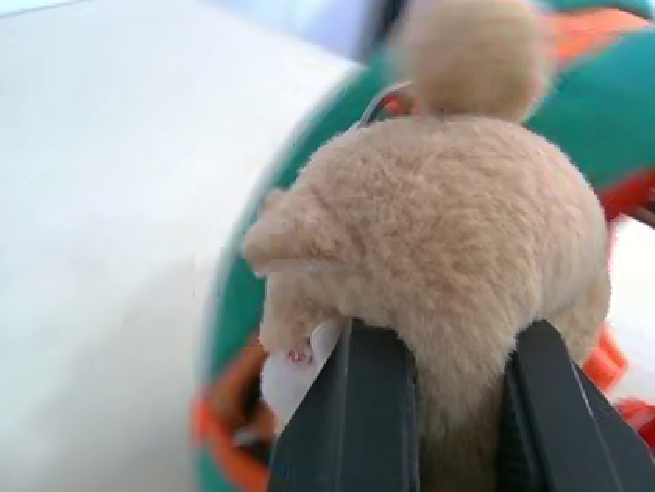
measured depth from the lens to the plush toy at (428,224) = 78 mm.
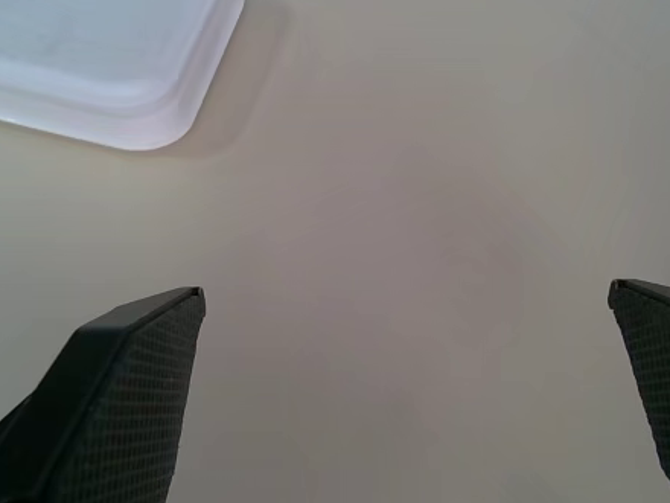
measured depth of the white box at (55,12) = 177 mm.
